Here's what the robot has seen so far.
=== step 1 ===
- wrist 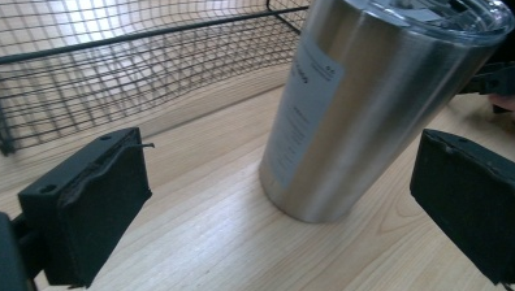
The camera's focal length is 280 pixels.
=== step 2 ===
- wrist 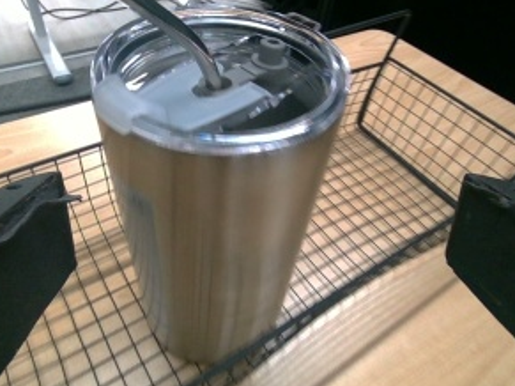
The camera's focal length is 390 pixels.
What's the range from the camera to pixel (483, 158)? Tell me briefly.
The distance from the camera to pixel (483, 158) is 37.8 cm.

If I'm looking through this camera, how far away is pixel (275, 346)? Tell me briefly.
Relative to the camera, pixel (275, 346) sits at a depth of 23.0 cm.

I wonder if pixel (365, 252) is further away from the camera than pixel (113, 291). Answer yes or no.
Yes.

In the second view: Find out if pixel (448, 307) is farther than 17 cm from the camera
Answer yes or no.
Yes.

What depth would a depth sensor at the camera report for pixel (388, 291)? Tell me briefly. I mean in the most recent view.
From the lens, pixel (388, 291) is about 26.8 cm away.

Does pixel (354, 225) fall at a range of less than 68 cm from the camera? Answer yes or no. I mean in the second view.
Yes.

